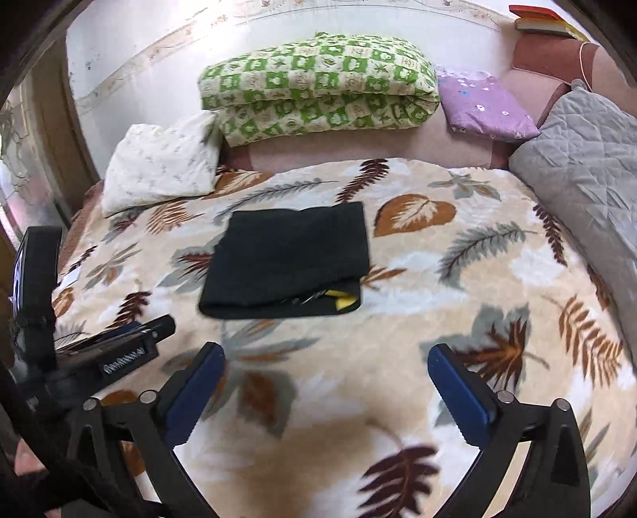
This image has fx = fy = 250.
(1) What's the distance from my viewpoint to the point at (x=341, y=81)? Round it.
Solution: 0.34 meters.
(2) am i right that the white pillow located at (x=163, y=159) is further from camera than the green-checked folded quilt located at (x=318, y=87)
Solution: Yes.
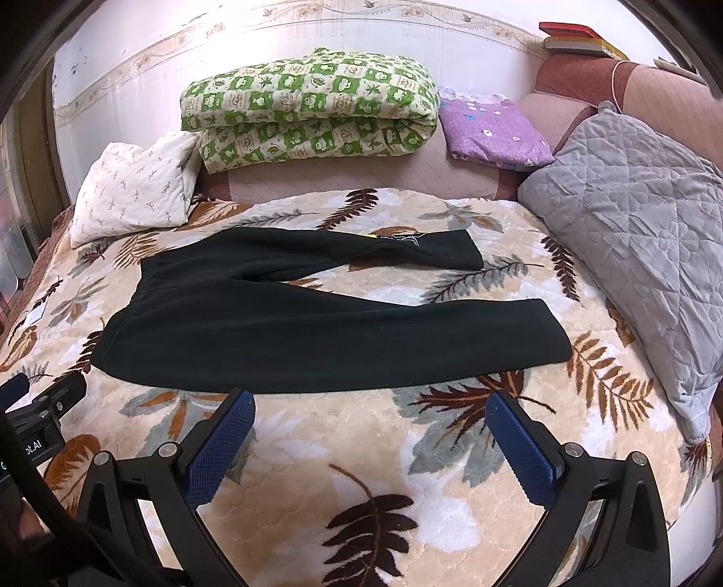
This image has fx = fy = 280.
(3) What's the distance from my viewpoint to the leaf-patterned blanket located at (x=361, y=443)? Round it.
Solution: 0.20 meters.
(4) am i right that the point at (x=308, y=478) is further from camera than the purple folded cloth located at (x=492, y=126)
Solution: No.
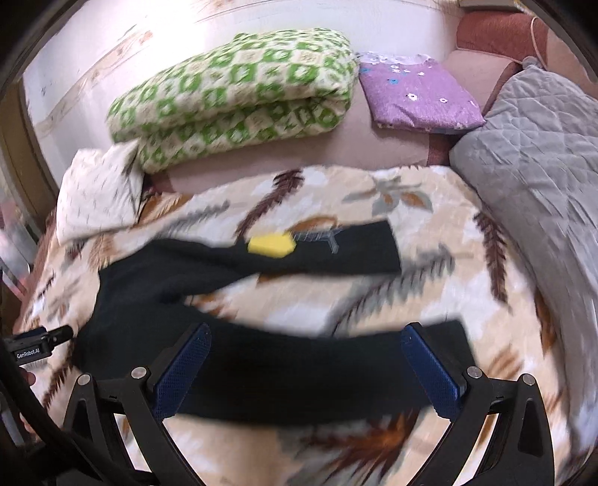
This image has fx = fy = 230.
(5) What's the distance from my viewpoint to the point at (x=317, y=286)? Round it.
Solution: 0.28 meters.
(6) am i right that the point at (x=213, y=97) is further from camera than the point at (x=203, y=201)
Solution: No.
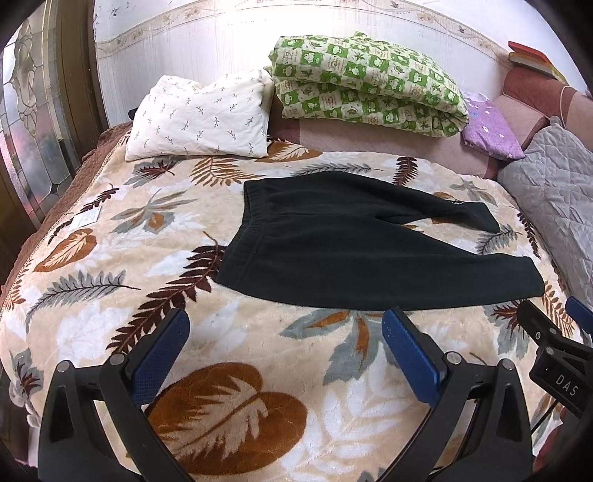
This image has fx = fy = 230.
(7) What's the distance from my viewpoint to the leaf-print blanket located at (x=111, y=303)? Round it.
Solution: 0.21 meters.
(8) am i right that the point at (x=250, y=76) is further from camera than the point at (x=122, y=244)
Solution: Yes.
